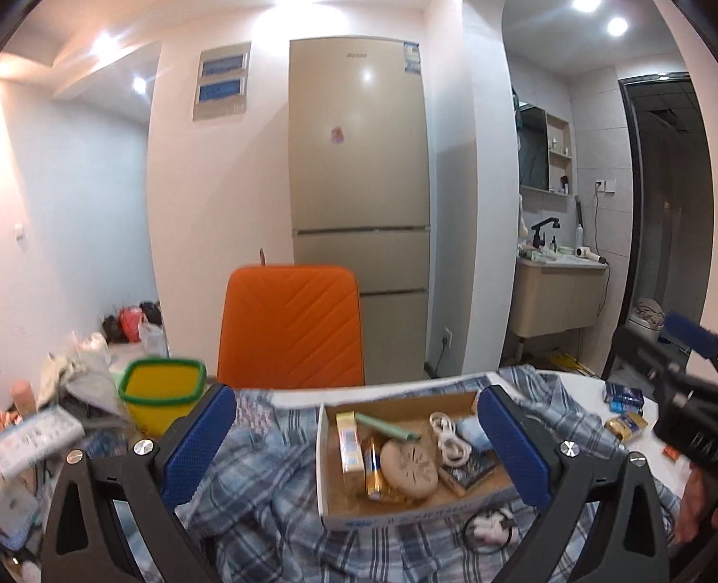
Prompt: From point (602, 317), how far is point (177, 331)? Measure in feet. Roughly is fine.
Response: 9 feet

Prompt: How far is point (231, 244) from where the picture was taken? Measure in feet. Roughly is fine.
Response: 5 feet

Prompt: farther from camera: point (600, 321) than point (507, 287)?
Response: Yes

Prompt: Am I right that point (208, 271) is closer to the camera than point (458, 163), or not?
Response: No

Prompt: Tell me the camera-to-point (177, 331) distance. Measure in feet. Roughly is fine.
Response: 5 feet

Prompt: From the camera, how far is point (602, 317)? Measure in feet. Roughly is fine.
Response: 5 feet

